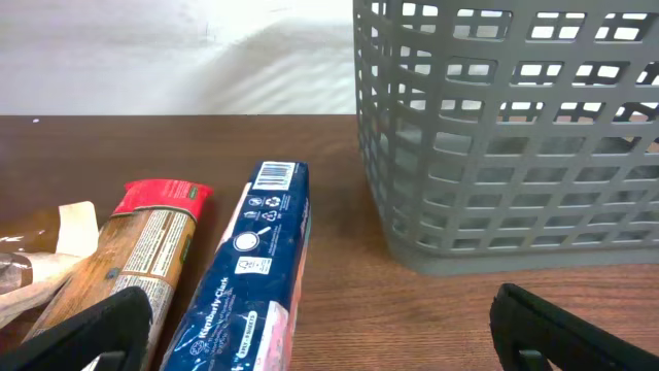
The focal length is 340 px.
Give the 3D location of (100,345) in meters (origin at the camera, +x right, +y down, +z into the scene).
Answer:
(-0.050, 0.034, 0.072)

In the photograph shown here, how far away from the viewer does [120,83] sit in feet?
1.85

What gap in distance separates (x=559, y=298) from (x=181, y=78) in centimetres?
60.1

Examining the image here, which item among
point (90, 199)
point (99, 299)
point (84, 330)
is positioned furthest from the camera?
point (90, 199)

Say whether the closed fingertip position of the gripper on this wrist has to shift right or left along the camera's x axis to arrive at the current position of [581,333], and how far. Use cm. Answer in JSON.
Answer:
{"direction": "right", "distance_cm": 5.2}

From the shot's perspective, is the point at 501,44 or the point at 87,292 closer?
the point at 501,44

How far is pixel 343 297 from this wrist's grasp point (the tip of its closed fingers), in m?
0.20

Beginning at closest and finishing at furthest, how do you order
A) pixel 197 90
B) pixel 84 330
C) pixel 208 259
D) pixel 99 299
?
pixel 84 330 → pixel 99 299 → pixel 208 259 → pixel 197 90

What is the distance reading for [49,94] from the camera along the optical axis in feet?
1.86

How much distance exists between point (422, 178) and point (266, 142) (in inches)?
12.67

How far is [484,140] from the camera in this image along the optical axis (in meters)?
0.22

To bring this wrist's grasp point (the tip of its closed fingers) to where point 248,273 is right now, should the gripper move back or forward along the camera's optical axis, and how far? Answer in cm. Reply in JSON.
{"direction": "forward", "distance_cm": 11.4}

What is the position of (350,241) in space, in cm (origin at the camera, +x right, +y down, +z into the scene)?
(2.0, 5.6, 34.2)

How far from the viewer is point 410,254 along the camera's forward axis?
0.30m

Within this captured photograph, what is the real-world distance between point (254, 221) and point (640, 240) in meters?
0.35

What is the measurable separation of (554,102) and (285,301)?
20.3cm

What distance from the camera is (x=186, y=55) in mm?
545

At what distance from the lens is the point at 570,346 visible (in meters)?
0.07

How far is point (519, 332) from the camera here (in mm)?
82

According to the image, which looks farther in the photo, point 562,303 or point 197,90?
point 197,90

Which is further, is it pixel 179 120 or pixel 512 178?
pixel 179 120

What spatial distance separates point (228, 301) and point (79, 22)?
0.56 meters

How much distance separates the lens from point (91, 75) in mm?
554

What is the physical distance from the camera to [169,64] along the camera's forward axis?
1.808ft

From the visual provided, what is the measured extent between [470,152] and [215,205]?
0.28 m

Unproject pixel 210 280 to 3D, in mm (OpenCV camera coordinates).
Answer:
(-75, 58, 207)

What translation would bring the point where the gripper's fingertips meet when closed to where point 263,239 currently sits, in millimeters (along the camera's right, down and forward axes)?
(-46, 3, 138)
